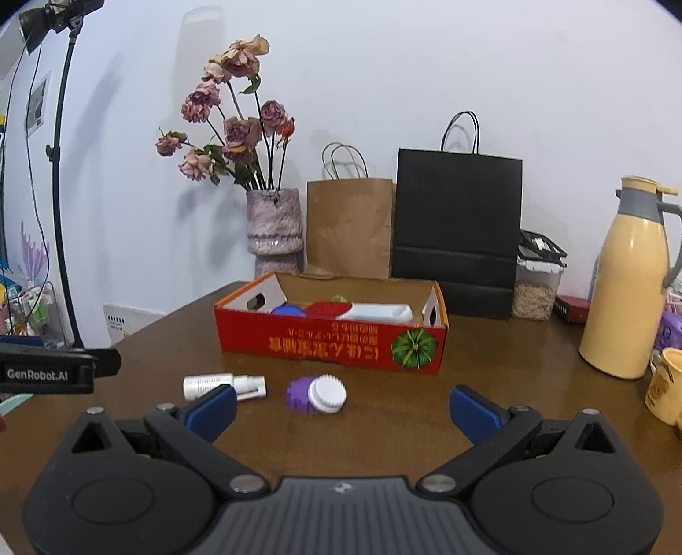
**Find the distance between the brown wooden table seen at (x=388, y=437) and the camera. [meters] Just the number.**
0.293

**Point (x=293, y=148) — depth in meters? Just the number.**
0.770

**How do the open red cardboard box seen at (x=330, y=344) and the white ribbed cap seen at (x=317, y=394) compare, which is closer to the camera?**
white ribbed cap

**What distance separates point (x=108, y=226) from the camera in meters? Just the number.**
1.028

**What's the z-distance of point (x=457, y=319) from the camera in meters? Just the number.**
0.605

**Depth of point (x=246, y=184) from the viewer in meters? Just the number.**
0.720

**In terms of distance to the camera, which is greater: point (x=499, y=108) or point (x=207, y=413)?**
point (x=499, y=108)

